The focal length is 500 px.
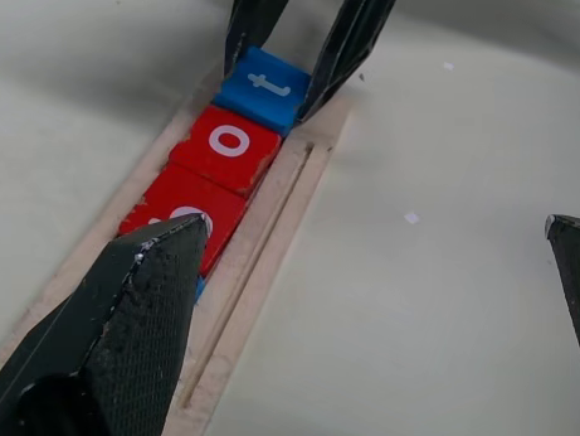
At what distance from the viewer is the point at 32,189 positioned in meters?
0.168

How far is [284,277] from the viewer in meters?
0.167

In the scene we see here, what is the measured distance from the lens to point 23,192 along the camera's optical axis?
6.59 inches

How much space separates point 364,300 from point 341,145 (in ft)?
0.212

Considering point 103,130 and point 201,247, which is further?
point 103,130

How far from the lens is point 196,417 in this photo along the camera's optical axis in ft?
0.461

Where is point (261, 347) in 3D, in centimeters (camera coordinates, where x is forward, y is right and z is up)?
(15.4, -0.9, -3.9)

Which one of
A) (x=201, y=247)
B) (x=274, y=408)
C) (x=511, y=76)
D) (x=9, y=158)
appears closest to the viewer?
(x=201, y=247)

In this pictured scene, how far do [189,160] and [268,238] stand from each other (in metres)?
0.039

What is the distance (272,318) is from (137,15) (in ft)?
0.469

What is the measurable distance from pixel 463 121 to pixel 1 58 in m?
0.188

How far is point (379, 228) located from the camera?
18.1 cm

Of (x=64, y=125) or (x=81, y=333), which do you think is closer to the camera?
(x=81, y=333)

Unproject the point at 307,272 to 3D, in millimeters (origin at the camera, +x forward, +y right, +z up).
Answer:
(169, 6, -18)

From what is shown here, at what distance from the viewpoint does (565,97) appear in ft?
0.769

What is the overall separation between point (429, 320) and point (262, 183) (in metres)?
0.075

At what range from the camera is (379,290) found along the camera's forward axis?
0.554 ft

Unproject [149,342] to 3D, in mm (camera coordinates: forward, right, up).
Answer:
(76, -21, -18)

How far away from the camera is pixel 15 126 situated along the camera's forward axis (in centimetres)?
17.9

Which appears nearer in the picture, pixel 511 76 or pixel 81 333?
pixel 81 333

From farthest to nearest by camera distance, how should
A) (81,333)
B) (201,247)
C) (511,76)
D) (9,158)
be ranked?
(511,76)
(9,158)
(201,247)
(81,333)

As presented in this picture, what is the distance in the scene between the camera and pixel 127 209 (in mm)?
168

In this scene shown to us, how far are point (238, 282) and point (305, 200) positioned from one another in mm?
40
